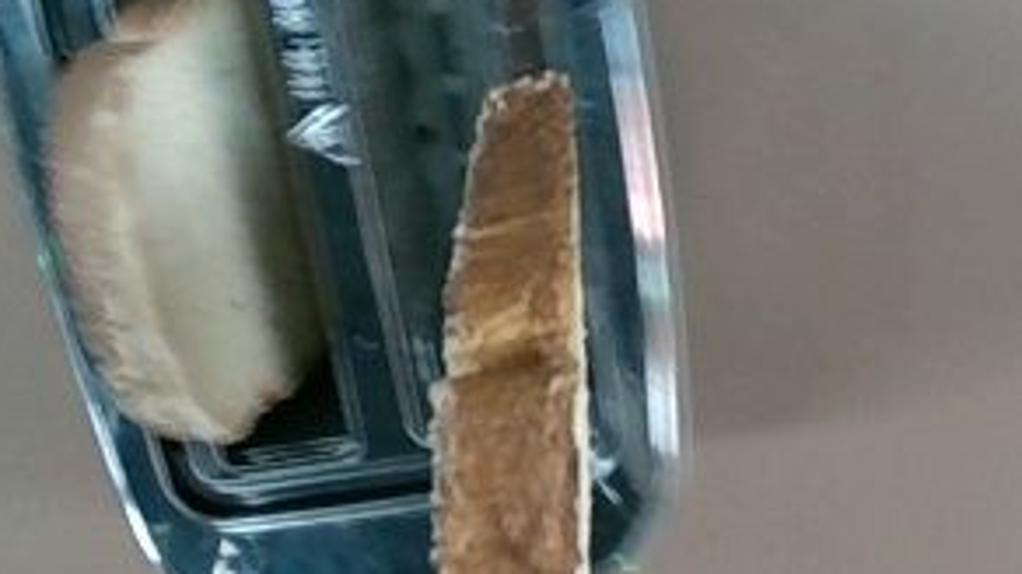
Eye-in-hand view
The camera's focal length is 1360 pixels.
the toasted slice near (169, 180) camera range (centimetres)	30.2
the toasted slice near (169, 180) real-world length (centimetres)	10.4
